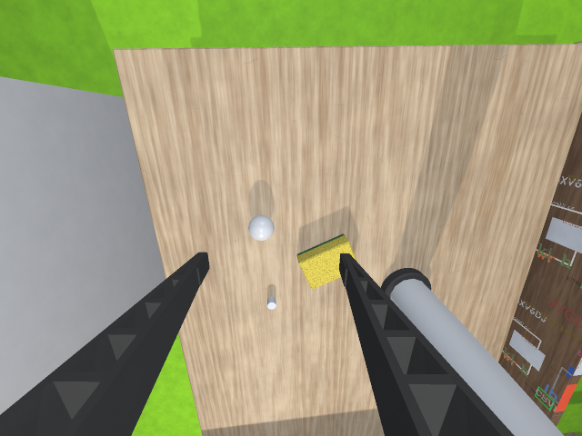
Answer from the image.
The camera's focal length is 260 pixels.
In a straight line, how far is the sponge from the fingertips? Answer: 0.275 m
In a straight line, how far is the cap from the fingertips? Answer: 0.325 m
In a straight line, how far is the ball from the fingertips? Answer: 0.229 m
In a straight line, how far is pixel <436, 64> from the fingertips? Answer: 0.384 m
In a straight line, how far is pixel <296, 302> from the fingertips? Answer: 0.351 m
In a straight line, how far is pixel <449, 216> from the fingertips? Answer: 0.411 m
